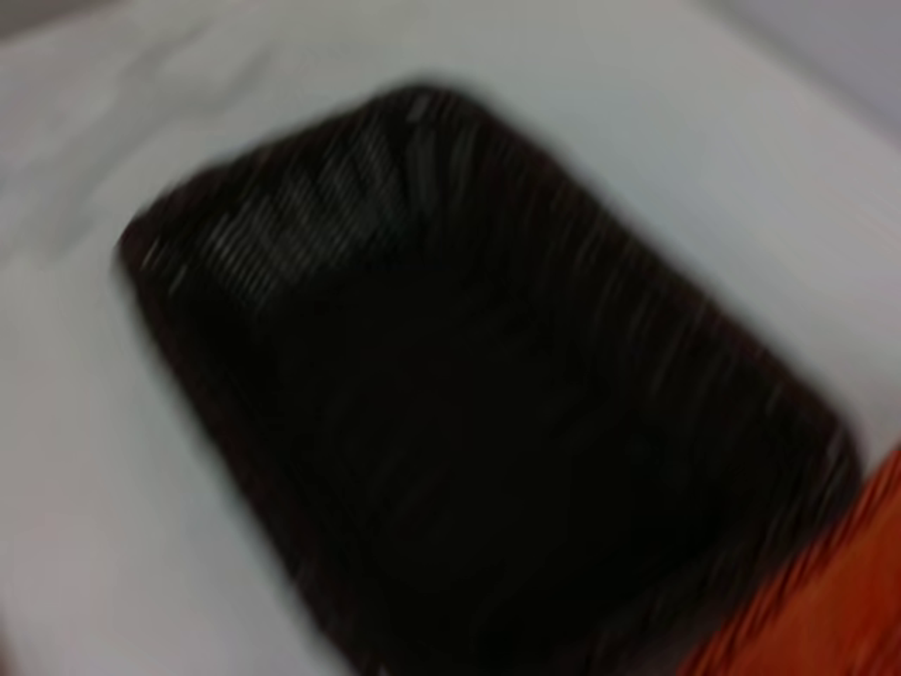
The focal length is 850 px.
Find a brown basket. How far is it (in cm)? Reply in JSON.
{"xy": [465, 410], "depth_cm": 43.3}
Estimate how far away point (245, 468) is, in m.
0.33
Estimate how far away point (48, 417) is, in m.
0.45
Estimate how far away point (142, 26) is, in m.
0.65
